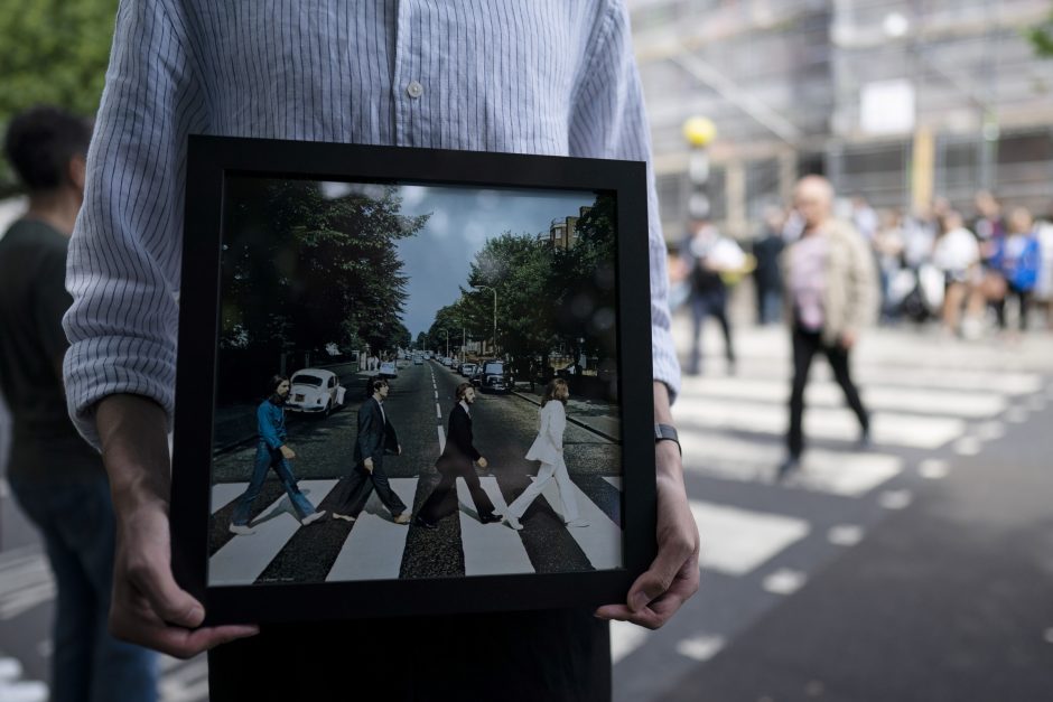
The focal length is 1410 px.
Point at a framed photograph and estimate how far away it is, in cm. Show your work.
Pixel: (410, 382)
Opposite edges: (178, 405), (649, 358)
Apparent size = sqrt((649 - 178)^2 + (405 - 358)^2) = 473 px
Physical size ≈ 36.8 cm
Depth = focal length * physical size / apparent size = 1410 * 36.8 / 473 = 109.7 cm
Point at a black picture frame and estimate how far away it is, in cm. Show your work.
Pixel: (207, 351)
Opposite edges: (184, 253), (654, 525)
Apparent size = sqrt((654 - 184)^2 + (525 - 253)^2) = 543 px
Physical size ≈ 41.6 cm
Depth = focal length * physical size / apparent size = 1410 * 41.6 / 543 = 108.0 cm
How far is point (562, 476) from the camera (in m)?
1.11
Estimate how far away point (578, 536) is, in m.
1.10
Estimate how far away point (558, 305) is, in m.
1.13
